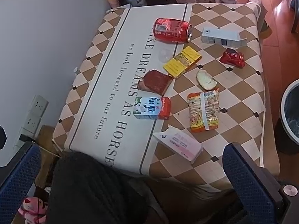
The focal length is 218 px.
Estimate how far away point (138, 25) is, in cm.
74.0
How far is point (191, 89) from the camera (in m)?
0.54
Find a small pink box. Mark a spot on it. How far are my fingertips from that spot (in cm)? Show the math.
Where the fingertips would meet: pixel (132, 142), depth ≈ 12.9 cm
Small pink box: pixel (179, 143), depth ≈ 44.9 cm
Forward = object depth − fingertip depth = 44.9 − 12.9 = 32.0 cm
Right of the fingertips ≈ 10.3 cm
Down from the fingertips ≈ 9.4 cm
Distance = √(forward² + right² + down²) = √(32.0² + 10.3² + 9.4²) = 34.9 cm
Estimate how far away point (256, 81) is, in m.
0.48
